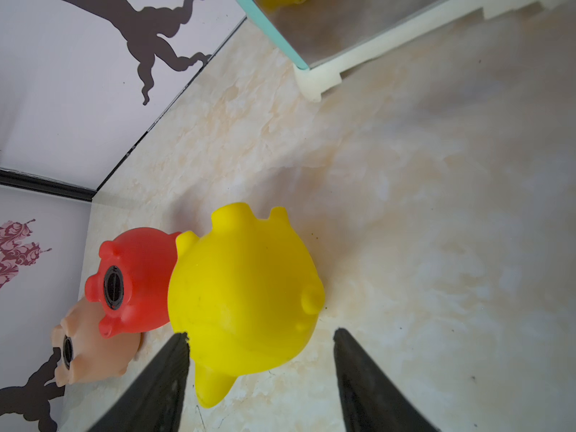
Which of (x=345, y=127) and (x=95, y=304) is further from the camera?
(x=95, y=304)

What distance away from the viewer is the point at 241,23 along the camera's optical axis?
0.392m

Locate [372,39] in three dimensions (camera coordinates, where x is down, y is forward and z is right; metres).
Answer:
(-0.116, 0.175, 0.058)

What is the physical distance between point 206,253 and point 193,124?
12.58 inches

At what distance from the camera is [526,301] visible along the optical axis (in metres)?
0.144

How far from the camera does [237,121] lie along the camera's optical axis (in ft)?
1.052

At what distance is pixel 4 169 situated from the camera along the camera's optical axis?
56.9 centimetres

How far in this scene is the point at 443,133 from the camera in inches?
7.03

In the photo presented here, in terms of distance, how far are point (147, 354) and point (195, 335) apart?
29.5 centimetres

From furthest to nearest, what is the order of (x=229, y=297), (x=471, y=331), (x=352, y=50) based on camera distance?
(x=352, y=50), (x=471, y=331), (x=229, y=297)

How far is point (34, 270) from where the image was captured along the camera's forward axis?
23.37 inches

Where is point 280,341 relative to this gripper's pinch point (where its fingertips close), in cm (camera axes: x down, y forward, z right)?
(1.8, 4.3, 0.6)

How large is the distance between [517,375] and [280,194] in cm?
19.4

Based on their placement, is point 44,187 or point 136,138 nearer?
point 136,138

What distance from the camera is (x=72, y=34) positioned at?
356 millimetres

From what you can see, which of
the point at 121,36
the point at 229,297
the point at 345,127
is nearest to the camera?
the point at 229,297

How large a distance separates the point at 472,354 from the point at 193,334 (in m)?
0.162

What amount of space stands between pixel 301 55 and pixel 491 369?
0.734 ft

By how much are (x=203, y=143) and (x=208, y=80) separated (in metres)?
0.110

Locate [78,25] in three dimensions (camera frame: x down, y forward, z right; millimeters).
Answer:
(-291, 348, -344)

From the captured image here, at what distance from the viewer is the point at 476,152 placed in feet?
0.546

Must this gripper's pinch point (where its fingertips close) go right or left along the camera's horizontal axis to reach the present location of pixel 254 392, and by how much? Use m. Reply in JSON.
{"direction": "left", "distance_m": 0.022}

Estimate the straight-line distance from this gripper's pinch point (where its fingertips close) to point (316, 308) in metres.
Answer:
0.057

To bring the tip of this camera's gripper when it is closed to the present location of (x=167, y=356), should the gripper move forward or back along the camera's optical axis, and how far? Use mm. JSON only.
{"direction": "back", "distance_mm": 20}

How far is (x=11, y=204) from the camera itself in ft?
1.918

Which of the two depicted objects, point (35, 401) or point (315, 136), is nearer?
point (315, 136)

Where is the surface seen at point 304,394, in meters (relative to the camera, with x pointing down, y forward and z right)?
(0.135, 0.204, 0.012)
